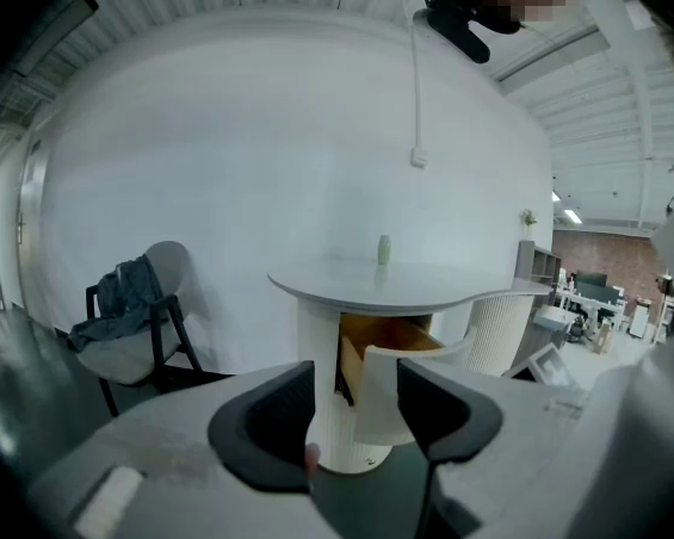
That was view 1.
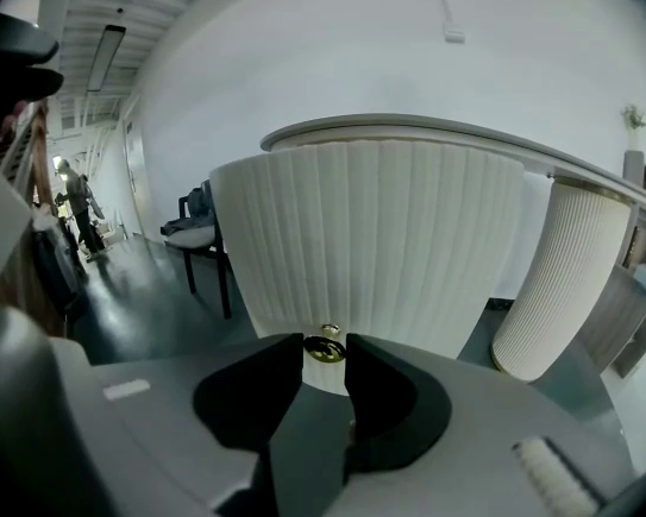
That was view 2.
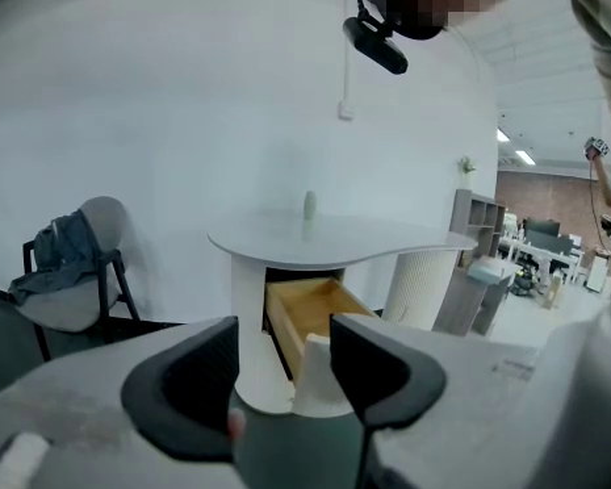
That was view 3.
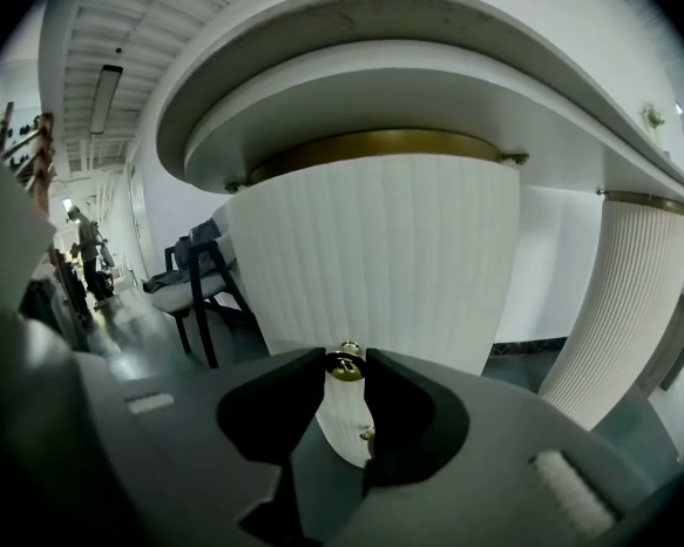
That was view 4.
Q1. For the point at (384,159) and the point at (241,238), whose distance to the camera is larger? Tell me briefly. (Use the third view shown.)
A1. Farther: the point at (384,159)

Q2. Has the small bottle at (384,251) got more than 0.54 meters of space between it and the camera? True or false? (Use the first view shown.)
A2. True.

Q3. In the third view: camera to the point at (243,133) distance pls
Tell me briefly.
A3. I'd say 0.795 meters.

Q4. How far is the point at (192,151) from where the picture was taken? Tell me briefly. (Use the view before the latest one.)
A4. Estimated at 0.743 meters.

